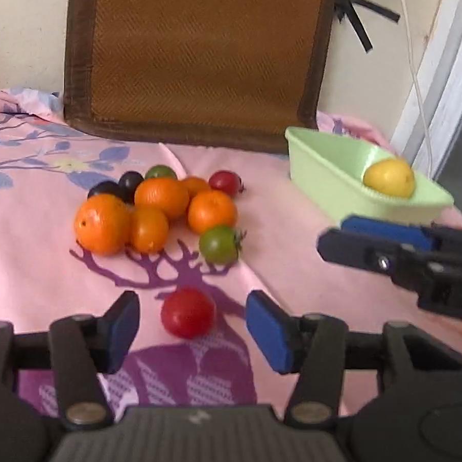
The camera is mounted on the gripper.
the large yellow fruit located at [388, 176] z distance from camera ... 39.3 cm
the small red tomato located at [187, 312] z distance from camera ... 19.2 cm
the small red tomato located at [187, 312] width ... 2.8 cm
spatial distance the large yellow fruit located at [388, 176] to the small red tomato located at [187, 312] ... 31.3 cm
